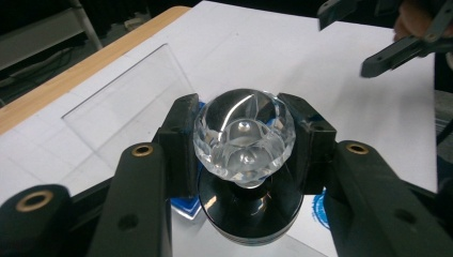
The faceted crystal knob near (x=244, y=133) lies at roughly 9.2cm from the camera.
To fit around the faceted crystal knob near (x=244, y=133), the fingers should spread 4.1cm.
